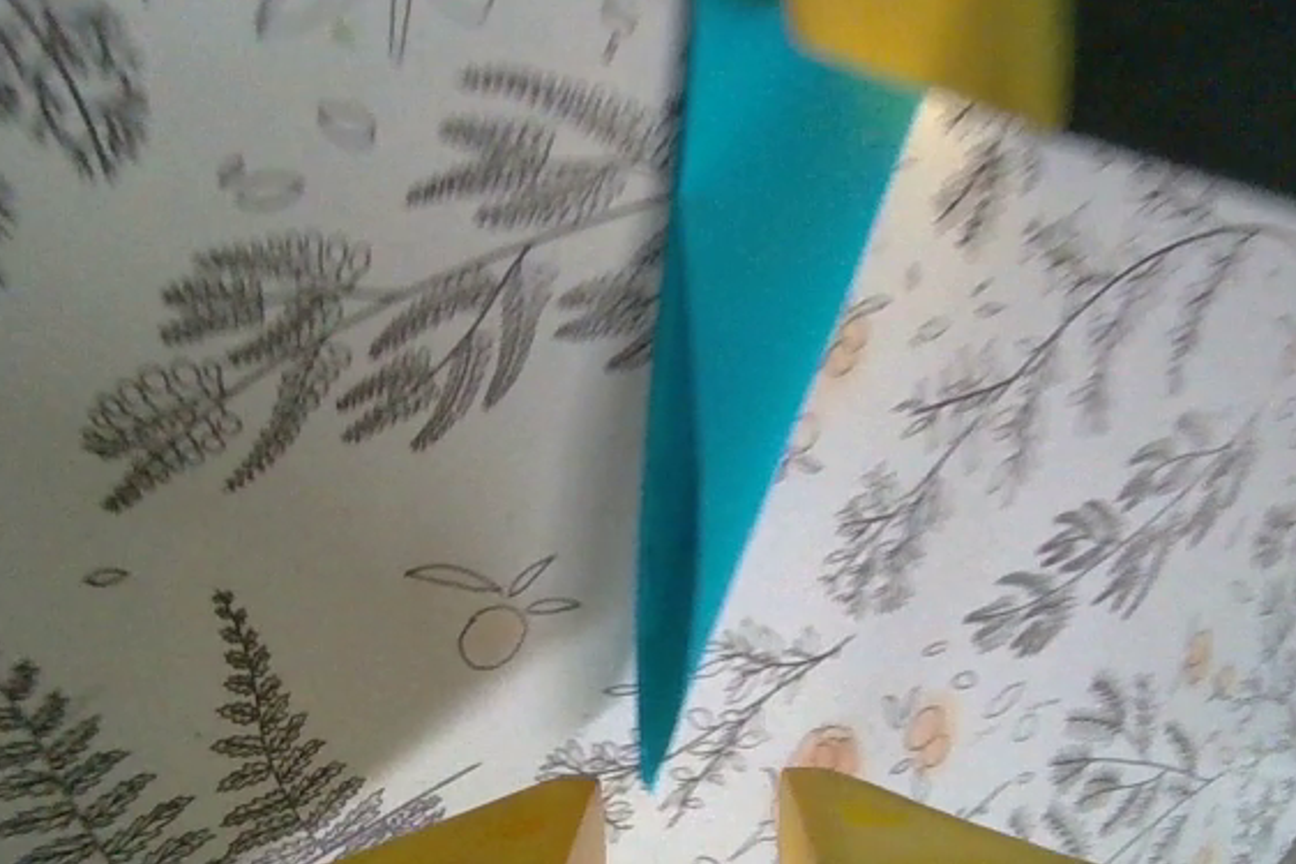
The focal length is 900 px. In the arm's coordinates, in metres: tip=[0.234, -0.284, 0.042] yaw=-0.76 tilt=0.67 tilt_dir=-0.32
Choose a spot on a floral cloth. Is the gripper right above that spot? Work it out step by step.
Floral cloth: pixel (296, 210)
Spot straight below the gripper: (566, 723)
Gap right in the image ≈ -0.027 m
Gap up in the image ≈ 0.062 m
Image right, in the arm's axes = (cos(yaw), sin(yaw)) = (cos(-0.76), sin(-0.76)) = (0.725, -0.689)
Image up, in the arm's axes = (-sin(yaw), cos(yaw)) = (0.689, 0.725)
Move = gap right × image right + gap up × image up = -0.027 × (0.725, -0.689) + 0.062 × (0.689, 0.725) = (0.023, 0.064) m
New position = tip + move = (0.234, -0.284) + (0.023, 0.064) = (0.257, -0.220) m
Distance to move = √(0.023² + 0.064²) = 0.068 m
Lined up (within 0.02 m)? 0.068 ≥ 0.02, so no
